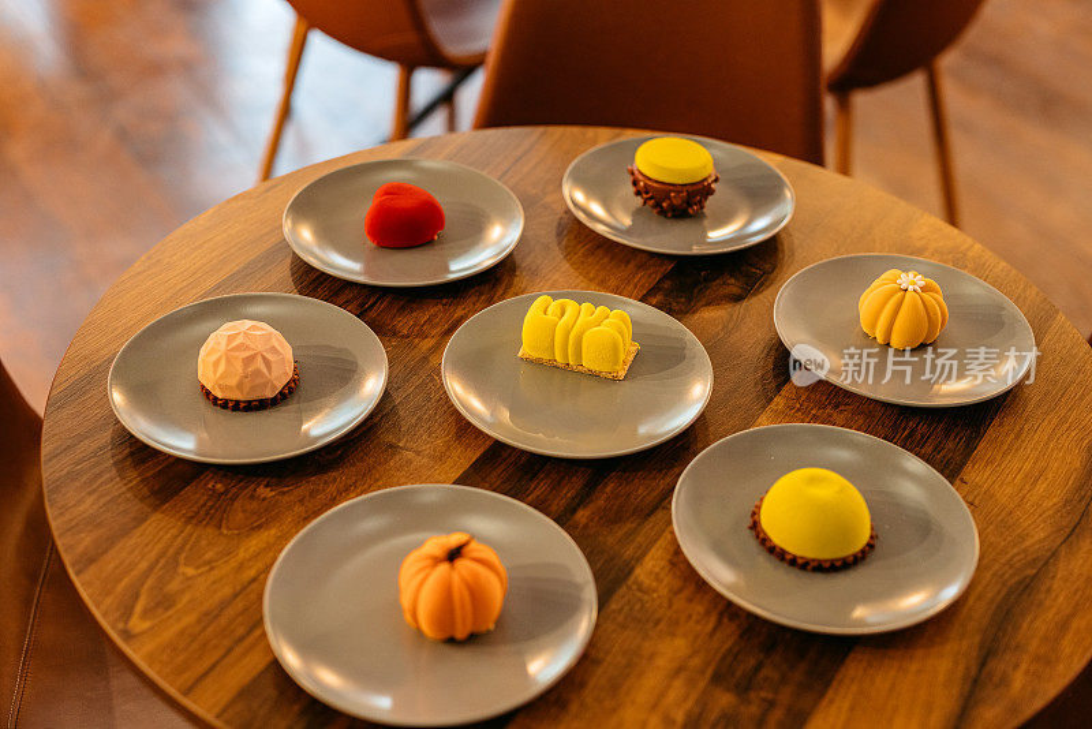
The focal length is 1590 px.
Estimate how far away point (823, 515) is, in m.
1.05
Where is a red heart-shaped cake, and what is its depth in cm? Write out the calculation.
Pixel: (403, 216)
Edge pixels: (365, 219), (442, 215)
Apparent size = √((442 - 365)² + (219 - 215)²) = 77 px
Physical size ≈ 6.6 cm
Distance from the camera = focal length × physical size / apparent size = 1590 × 6.6 / 77 = 136.3 cm
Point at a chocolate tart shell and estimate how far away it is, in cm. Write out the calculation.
Pixel: (807, 560)
Edge pixels: (747, 527), (859, 561)
Apparent size = √((859 - 747)² + (561 - 527)²) = 117 px
Physical size ≈ 7.8 cm
Distance from the camera = focal length × physical size / apparent size = 1590 × 7.8 / 117 = 106.0 cm
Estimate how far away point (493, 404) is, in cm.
118.8
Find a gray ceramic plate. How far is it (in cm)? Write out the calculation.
Pixel: (849, 594)
Edge pixels: (674, 498), (975, 561)
Apparent size = √((975 - 674)² + (561 - 498)²) = 308 px
Physical size ≈ 20.9 cm
Distance from the camera = focal length × physical size / apparent size = 1590 × 20.9 / 308 = 107.9 cm
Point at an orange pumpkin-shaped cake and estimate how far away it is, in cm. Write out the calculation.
Pixel: (452, 587)
Edge pixels: (399, 601), (505, 572)
Apparent size = √((505 - 399)² + (601 - 572)²) = 110 px
Physical size ≈ 7.0 cm
Distance from the camera = focal length × physical size / apparent size = 1590 × 7.0 / 110 = 101.2 cm
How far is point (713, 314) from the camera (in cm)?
132.3
